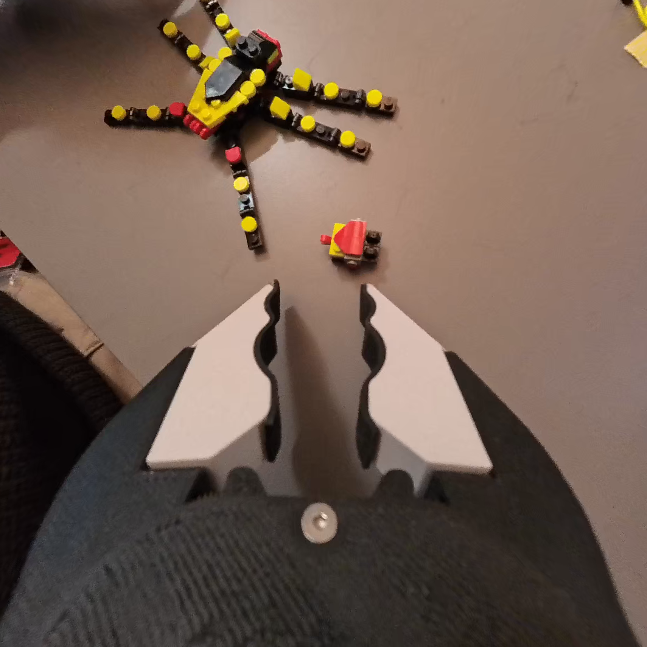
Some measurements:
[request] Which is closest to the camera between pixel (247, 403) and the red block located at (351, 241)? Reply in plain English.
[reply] Of pixel (247, 403) and the red block located at (351, 241), the lower depth value goes to pixel (247, 403).
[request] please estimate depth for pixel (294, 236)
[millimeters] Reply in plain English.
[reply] Judging by eye, pixel (294, 236) is 166 mm from the camera.
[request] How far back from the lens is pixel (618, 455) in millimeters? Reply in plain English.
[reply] The distance between the lens and pixel (618, 455) is 139 mm.
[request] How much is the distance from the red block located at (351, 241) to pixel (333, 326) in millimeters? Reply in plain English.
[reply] The red block located at (351, 241) and pixel (333, 326) sit about 44 mm from each other.
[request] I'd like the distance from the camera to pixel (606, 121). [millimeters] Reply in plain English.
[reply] The picture puts pixel (606, 121) at a depth of 148 mm.
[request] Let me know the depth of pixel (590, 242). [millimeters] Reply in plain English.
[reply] Looking through the camera, pixel (590, 242) is about 146 mm away.
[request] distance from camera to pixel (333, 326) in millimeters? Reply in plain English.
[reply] In camera coordinates, pixel (333, 326) has a depth of 160 mm.
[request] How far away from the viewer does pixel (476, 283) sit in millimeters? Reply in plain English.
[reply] The depth of pixel (476, 283) is 152 mm.
